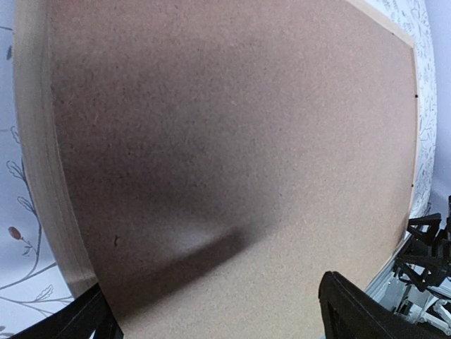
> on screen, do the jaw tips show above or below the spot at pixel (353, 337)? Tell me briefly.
The jaw tips appear above the spot at pixel (353, 337) in the image.
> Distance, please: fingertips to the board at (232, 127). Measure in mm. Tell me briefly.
approx 79 mm
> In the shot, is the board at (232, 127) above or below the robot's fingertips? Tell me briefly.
In the shot, the board at (232, 127) is above the robot's fingertips.
